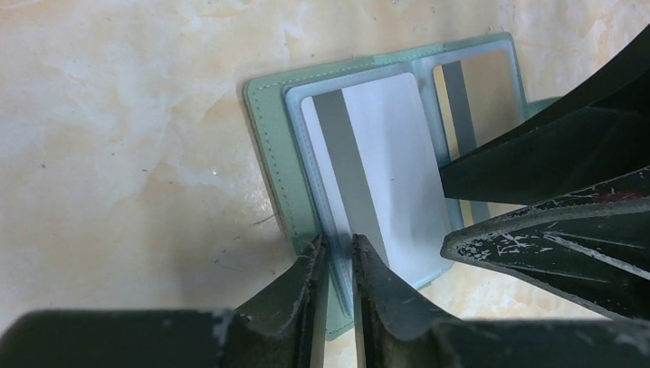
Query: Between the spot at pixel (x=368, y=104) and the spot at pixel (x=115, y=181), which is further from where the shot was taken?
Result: the spot at pixel (x=368, y=104)
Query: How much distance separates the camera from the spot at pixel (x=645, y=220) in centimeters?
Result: around 12.2 centimeters
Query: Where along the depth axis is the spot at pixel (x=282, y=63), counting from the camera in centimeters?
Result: around 14.7 centimeters
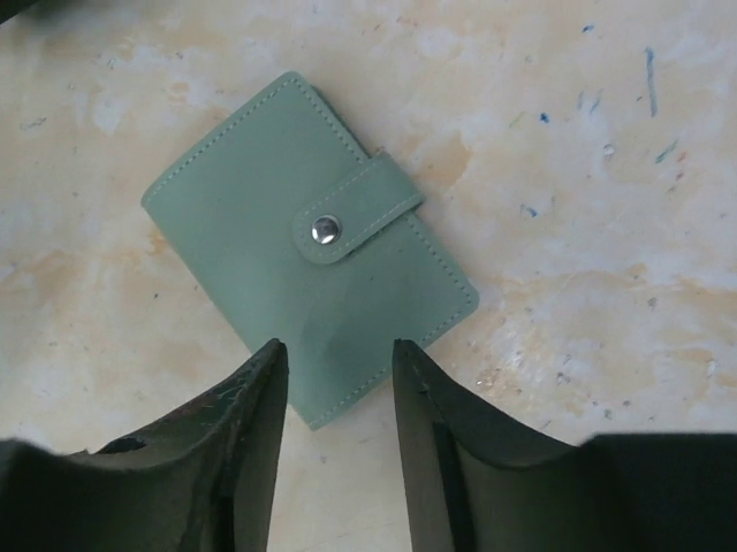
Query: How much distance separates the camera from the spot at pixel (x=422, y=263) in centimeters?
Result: around 16.6 centimeters
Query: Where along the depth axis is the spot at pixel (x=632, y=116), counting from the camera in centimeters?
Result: around 17.9 centimeters
